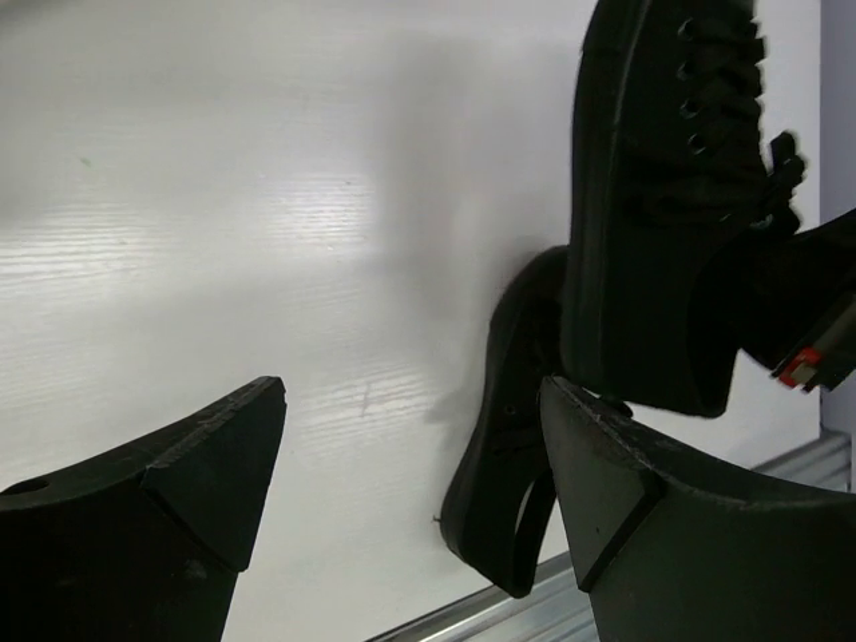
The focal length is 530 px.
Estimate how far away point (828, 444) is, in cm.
63.7
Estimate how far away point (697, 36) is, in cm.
22.2
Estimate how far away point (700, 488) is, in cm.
6.8
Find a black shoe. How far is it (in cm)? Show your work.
Location: (673, 186)
Edge pixels: (573, 200), (786, 212)
Size in pixels = √((786 − 573)² + (212 − 200)²) = 213 px
Real size ≈ 9.7 cm
Distance from the camera = focal length × real size / size in pixels = 530 × 9.7 / 213 = 24.1 cm
